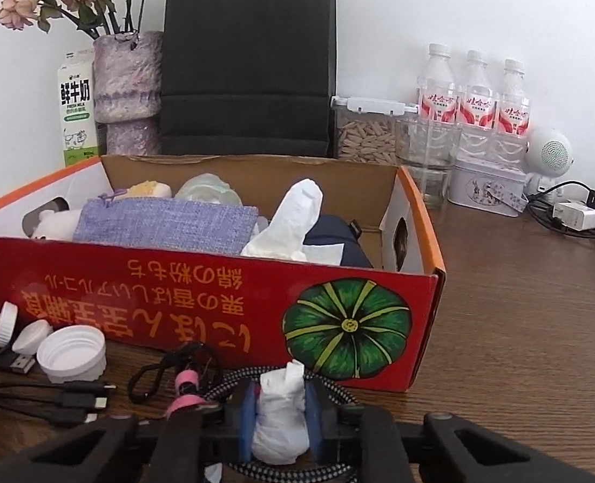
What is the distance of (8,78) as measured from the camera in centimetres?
71.3

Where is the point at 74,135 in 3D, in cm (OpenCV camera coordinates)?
(-39.7, -20.4, 63.1)

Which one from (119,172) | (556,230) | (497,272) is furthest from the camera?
(556,230)

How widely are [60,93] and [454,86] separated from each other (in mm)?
662

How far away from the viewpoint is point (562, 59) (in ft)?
1.721

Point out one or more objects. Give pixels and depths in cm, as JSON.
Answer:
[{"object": "crumpled white tissue", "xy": [279, 411], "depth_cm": 12.5}, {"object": "braided coil", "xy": [306, 475], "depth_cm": 12.2}]

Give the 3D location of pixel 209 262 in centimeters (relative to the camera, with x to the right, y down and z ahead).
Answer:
(-4.0, 0.9, 17.8)

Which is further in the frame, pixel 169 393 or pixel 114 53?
pixel 114 53

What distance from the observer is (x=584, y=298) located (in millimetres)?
303

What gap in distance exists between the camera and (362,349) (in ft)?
0.610

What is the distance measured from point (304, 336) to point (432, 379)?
0.269ft

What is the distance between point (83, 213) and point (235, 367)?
175 mm

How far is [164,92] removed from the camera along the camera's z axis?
0.565 m

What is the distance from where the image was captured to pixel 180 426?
0.077 m

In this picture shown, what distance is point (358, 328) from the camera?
18.1cm

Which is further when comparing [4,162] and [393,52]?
[4,162]

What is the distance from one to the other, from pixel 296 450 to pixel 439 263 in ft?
0.342

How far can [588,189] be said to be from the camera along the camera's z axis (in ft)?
1.804
